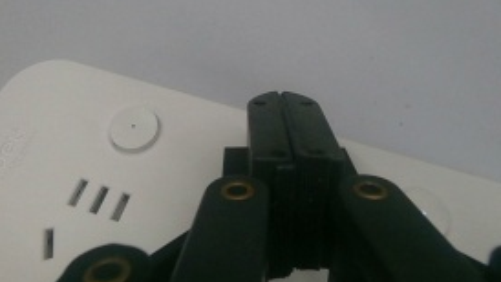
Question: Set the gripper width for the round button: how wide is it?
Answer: 0.6 in

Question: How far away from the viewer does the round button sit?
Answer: 4.6 in

